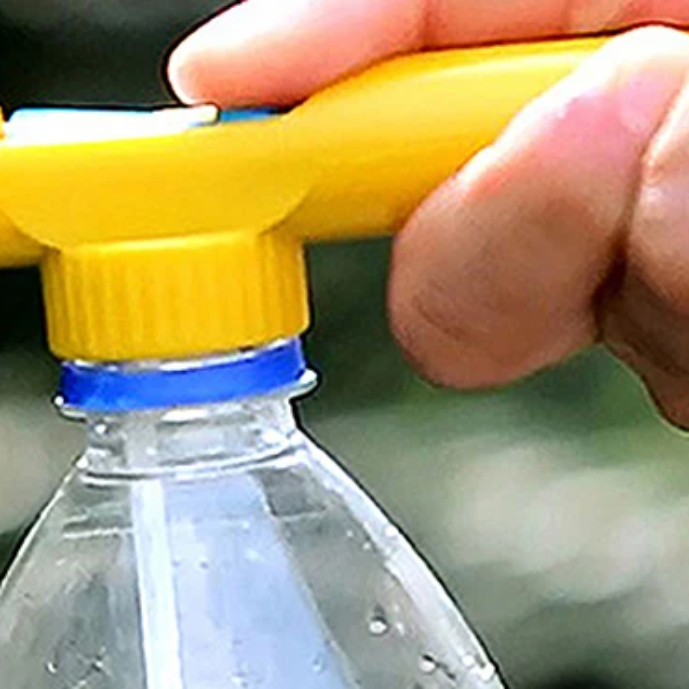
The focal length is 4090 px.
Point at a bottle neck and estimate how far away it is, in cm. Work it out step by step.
Position in the image: (185, 410)
Opposite edges: (69, 418), (311, 386)
Apparent size = sqrt((311 - 69)^2 + (418 - 386)^2) = 244 px
Actual size ≈ 3.1 cm
Depth = focal length * actual size / apparent size = 4090 * 3.1 / 244 = 52.0 cm
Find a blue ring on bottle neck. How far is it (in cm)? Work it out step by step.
Position in the image: (185, 380)
Opposite edges: (62, 391), (306, 367)
Apparent size = sqrt((306 - 62)^2 + (391 - 367)^2) = 245 px
Actual size ≈ 3.0 cm
Depth = focal length * actual size / apparent size = 4090 * 3.0 / 245 = 50.1 cm
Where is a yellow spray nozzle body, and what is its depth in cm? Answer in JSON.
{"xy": [103, 194], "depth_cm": 49.8}
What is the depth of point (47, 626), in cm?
56.7
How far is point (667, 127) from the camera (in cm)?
50.1
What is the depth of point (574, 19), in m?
0.56
